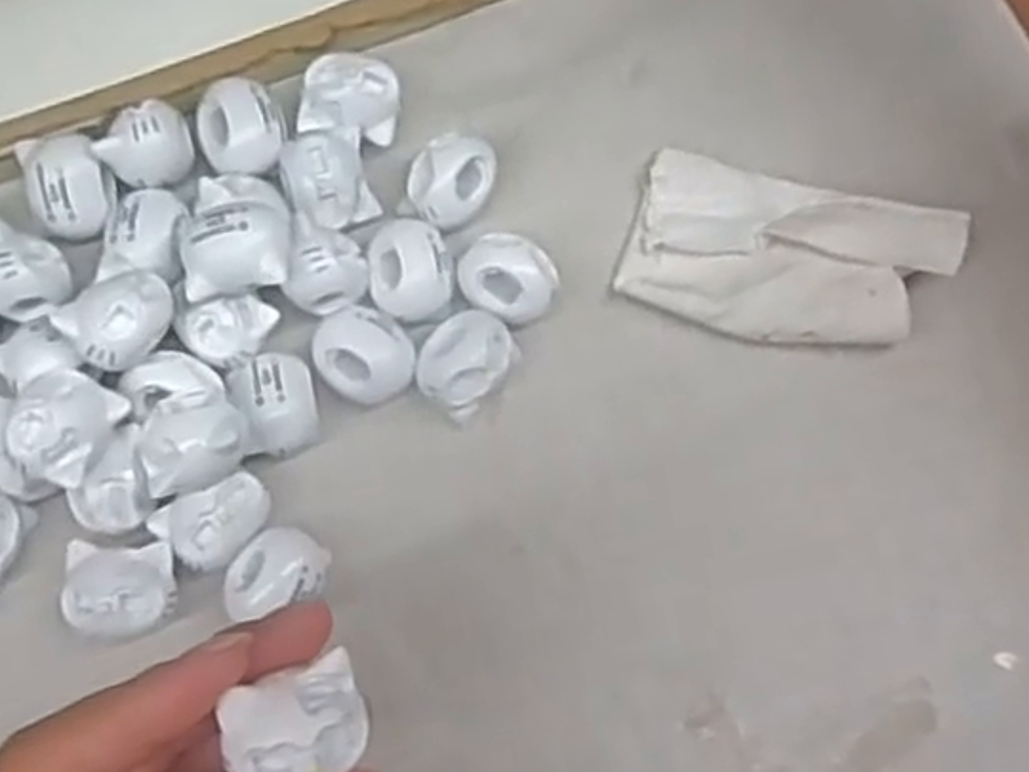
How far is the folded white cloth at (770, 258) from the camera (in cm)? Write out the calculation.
Edge pixels: (639, 199), (959, 269)
Real size ≈ 8.4 cm
Size in the image = √((959 − 639)² + (269 − 199)²) = 328 px
Focal length ≈ 1280 px
Depth = focal length × real size / size in the image = 1280 × 8.4 / 328 = 32.8 cm
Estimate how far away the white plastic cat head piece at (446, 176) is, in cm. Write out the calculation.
Edge pixels: (451, 133), (451, 231)
Real size ≈ 2.5 cm
Size in the image = 231 − 133 = 98 px
Depth = focal length × real size / size in the image = 1280 × 2.5 / 98 = 32.7 cm
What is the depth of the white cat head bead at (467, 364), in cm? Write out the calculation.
Edge pixels: (499, 319), (433, 403)
Real size ≈ 2.7 cm
Size in the image = √((499 − 433)² + (403 − 319)²) = 107 px
Depth = focal length × real size / size in the image = 1280 × 2.7 / 107 = 32.3 cm
